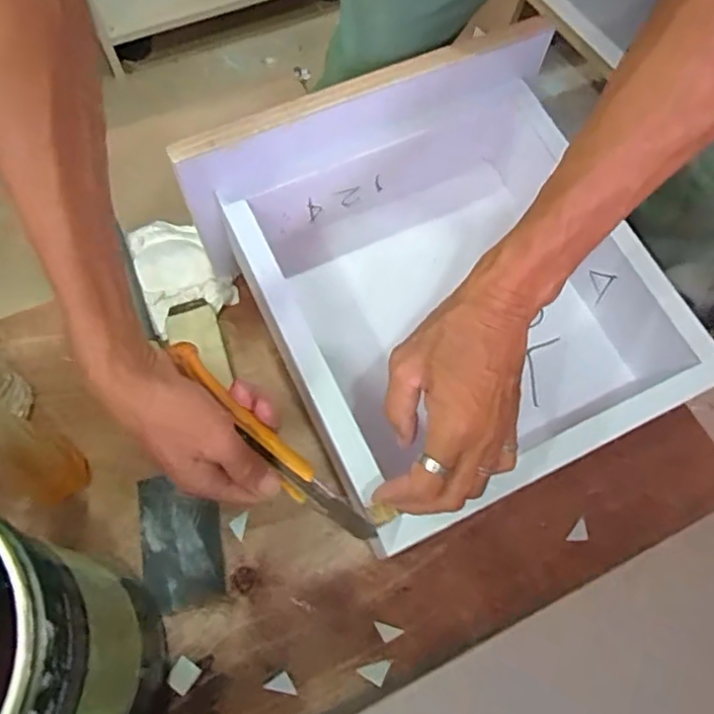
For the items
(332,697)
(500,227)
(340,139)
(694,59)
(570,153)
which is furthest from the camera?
(500,227)

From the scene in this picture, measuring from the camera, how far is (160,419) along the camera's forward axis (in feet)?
1.18

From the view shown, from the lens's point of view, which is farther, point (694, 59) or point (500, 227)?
point (500, 227)

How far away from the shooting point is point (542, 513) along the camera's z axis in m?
0.54

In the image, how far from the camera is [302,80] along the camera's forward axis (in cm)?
138.1

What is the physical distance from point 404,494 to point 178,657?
265mm

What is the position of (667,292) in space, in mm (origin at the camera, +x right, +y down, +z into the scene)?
(257, -54, 495)

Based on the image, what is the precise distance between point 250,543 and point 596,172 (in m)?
0.40

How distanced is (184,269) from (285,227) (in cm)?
14.1

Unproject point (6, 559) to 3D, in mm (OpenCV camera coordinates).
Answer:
(-176, 101, 304)

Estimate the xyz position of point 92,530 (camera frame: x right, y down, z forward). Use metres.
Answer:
(-0.235, 0.154, 0.538)

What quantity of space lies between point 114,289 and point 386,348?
0.26 m

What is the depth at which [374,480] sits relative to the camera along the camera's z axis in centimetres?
42.9

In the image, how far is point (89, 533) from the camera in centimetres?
53.6

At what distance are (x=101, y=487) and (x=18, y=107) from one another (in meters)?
0.36

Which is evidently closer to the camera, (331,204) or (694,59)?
(694,59)

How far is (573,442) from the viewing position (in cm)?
44.7

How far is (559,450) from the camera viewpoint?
447 millimetres

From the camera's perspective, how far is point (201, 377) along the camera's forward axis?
15.96 inches

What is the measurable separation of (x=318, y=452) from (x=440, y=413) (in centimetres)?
24.3

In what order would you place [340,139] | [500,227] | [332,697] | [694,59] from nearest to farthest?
[694,59], [332,697], [340,139], [500,227]

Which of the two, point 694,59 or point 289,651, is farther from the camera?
point 289,651

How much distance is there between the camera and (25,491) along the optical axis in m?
0.54
